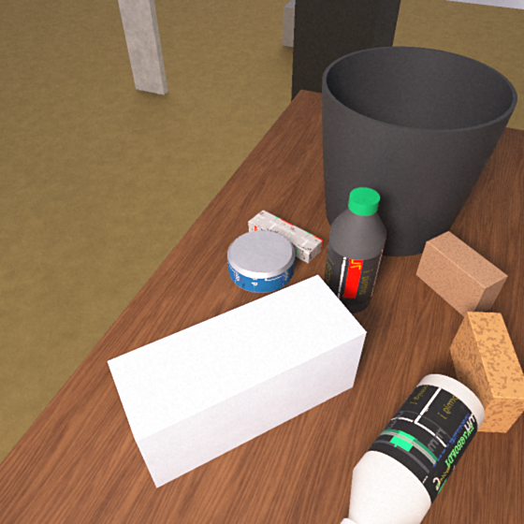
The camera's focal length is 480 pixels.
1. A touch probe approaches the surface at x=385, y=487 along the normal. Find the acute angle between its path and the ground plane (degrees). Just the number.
60
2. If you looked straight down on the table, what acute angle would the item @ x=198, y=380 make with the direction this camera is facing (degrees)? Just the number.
62
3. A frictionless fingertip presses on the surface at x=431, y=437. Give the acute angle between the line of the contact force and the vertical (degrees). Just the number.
10
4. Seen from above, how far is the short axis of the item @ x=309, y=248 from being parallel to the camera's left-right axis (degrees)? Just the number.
51
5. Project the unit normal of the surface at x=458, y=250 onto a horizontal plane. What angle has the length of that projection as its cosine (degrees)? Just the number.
90
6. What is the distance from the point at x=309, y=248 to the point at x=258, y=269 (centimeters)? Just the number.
8.4
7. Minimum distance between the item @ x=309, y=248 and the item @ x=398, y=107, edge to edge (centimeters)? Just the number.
3.5
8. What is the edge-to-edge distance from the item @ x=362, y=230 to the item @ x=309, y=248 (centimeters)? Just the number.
3.9
